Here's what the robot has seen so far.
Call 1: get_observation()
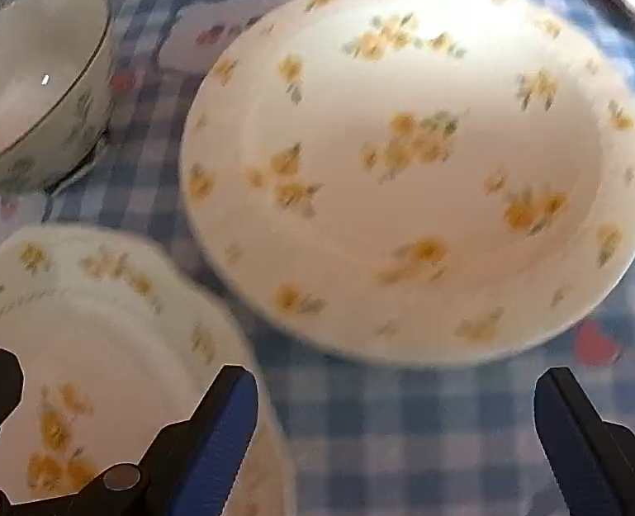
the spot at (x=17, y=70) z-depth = 0.25 m
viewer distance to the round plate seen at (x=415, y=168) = 0.23 m
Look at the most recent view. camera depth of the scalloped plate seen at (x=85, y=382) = 0.20 m
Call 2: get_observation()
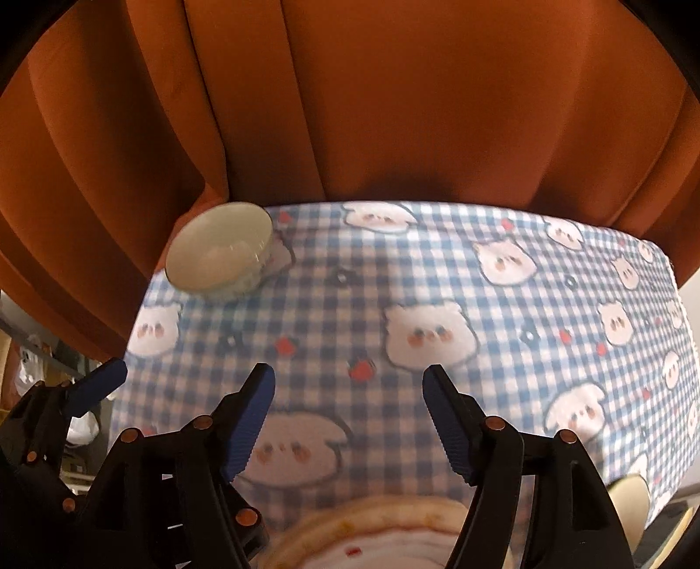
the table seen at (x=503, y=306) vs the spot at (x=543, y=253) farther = The spot at (x=543, y=253)
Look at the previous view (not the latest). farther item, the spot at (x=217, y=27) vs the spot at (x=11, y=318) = The spot at (x=217, y=27)
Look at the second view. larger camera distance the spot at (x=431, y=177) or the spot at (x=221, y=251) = The spot at (x=431, y=177)
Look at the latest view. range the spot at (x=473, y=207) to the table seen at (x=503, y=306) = 0.17 m
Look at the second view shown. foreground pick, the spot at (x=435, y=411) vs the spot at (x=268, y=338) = The spot at (x=435, y=411)
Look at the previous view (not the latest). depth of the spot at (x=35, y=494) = 0.19 m
